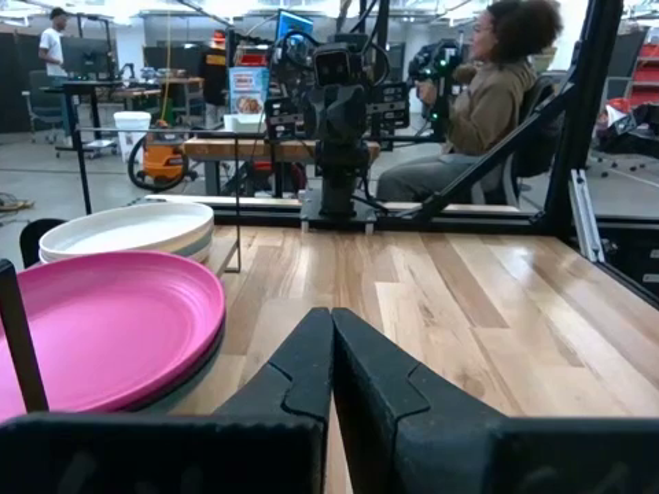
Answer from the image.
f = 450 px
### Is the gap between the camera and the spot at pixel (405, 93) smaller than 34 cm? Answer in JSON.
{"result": false}

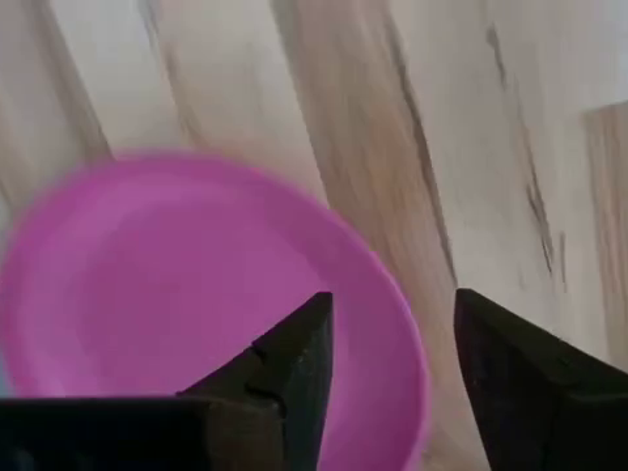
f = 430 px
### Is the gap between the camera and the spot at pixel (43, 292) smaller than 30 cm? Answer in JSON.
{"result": true}

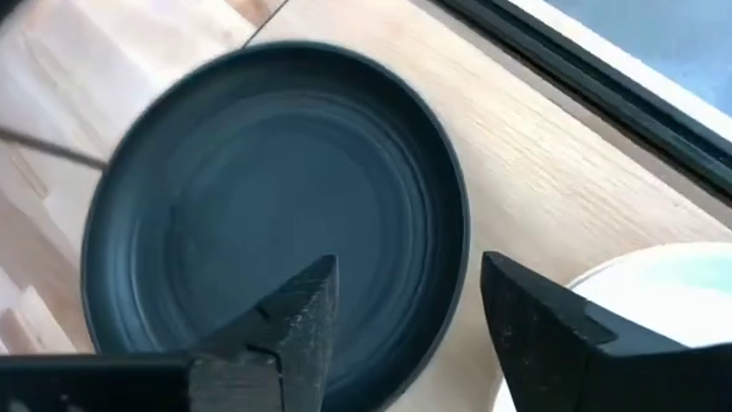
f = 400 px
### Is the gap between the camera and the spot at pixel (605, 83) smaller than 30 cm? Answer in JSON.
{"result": true}

